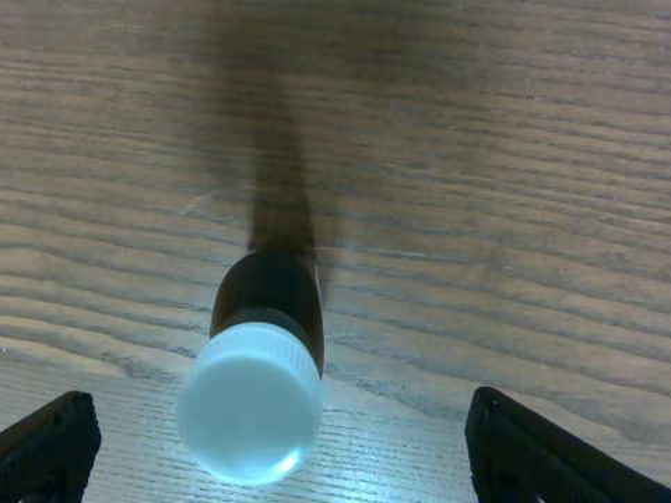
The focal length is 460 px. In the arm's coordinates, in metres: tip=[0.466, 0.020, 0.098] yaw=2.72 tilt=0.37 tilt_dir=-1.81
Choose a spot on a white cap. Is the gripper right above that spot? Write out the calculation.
White cap: at (249, 398)
Spot straight below the gripper: (266, 412)
Gap right in the picture ≈ -0.003 m
Gap up in the picture ≈ 0.005 m
Picture right, in the arm's axes = (cos(yaw), sin(yaw)) = (cos(2.72), sin(2.72)) = (-0.912, 0.409)
Picture up, in the arm's axes = (-sin(yaw), cos(yaw)) = (-0.409, -0.912)
Move = gap right × picture right + gap up × picture up = -0.003 × (-0.912, 0.409) + 0.005 × (-0.409, -0.912) = (0.001, -0.006) m
New position = tip + move = (0.466, 0.020) + (0.001, -0.006) = (0.467, 0.014) m
Distance to move = √(0.001² + (-0.006)²) = 0.006 m
Lined up (within 0.02 m)? 0.006 < 0.02, so yes
